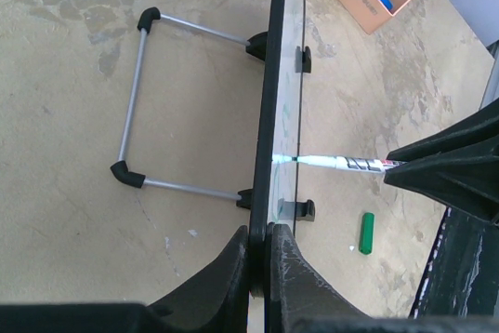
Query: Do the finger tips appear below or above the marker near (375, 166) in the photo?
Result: below
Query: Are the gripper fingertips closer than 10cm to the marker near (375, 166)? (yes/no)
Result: no
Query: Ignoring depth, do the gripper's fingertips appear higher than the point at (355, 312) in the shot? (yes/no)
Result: yes
